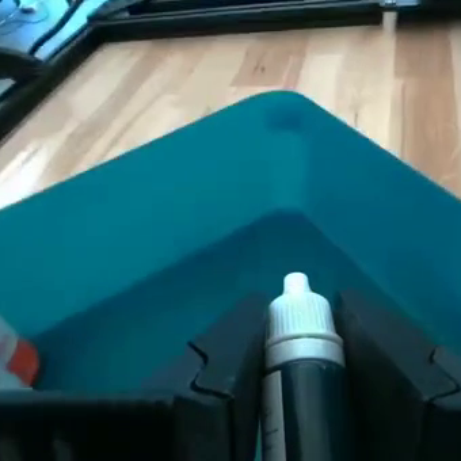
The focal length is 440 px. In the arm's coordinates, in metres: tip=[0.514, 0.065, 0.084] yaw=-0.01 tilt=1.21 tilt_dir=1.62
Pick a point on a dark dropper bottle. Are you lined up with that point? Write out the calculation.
Dark dropper bottle: pixel (297, 359)
Going straight down, the gripper lands at: (303, 311)
Gap right in the image ≈ -0.002 m
Gap up in the image ≈ -0.021 m
Image right, in the arm's axes = (cos(yaw), sin(yaw)) = (cos(-0.01), sin(-0.01)) = (1.000, -0.010)
Image up, in the arm's axes = (-sin(yaw), cos(yaw)) = (0.010, 1.000)
Move = gap right · image right + gap up · image up = -0.002 · (1.000, -0.010) + (-0.021) · (0.010, 1.000) = (-0.002, -0.021) m
New position = tip + move = (0.514, 0.065) + (-0.002, -0.021) = (0.512, 0.044) m
Distance to move = √((-0.002)² + (-0.021)²) = 0.021 m
Lined up (within 0.02 m)? 0.021 ≥ 0.02, so no
